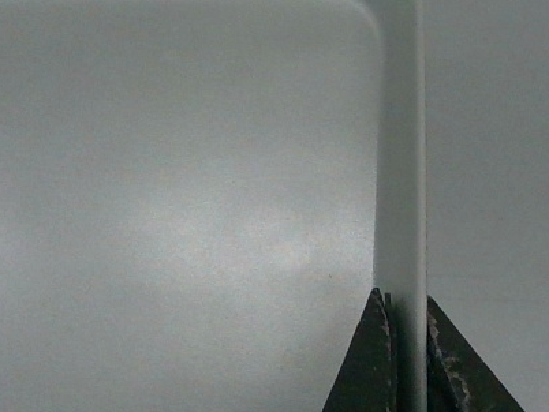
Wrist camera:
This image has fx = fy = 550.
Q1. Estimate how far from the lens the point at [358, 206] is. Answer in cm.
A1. The camera is 11.0 cm from the point at [358, 206].

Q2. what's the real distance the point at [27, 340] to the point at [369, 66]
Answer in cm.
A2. Roughly 9.2 cm in a straight line.

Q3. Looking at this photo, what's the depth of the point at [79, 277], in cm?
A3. It's 11.7 cm away.

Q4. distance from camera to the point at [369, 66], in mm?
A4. It's 124 mm away.

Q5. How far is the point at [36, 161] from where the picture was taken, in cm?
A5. It's about 13.2 cm away.

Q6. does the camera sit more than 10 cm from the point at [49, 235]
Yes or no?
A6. yes

